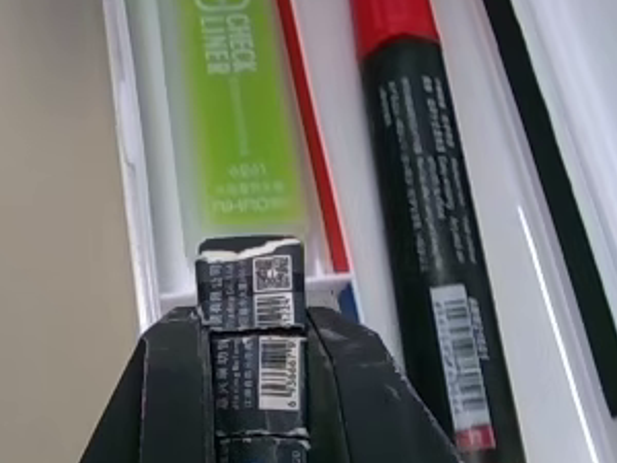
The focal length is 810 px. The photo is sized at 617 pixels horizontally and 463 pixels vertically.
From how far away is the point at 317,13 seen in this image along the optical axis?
183 mm

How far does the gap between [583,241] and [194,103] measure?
0.259ft

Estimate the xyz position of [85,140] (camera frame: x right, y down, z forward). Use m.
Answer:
(-0.047, -0.019, 0.168)

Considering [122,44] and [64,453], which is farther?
[122,44]

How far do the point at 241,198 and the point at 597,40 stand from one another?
3.13 inches

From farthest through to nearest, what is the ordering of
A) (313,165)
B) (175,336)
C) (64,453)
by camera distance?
(313,165) → (64,453) → (175,336)

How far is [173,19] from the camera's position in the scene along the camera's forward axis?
0.557ft

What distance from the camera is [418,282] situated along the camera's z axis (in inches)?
5.90

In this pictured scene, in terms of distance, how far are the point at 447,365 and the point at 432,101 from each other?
53 mm

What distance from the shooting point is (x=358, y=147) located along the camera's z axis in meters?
0.170

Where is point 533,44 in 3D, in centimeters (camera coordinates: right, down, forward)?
(4.6, -3.9, 18.0)

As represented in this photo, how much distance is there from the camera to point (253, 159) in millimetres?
156

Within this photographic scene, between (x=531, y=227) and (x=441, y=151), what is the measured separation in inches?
1.01

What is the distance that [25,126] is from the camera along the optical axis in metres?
0.167

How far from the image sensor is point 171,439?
0.085 metres

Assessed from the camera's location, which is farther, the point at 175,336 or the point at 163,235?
the point at 163,235

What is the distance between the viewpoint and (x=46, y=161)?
0.539 ft

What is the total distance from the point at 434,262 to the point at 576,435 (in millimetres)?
41

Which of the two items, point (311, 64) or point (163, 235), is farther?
point (311, 64)

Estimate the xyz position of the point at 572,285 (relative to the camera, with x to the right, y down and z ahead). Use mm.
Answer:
(50, 11, 163)

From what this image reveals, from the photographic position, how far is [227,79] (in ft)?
0.532

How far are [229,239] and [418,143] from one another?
0.063 metres

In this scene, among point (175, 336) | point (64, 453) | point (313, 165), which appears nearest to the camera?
point (175, 336)
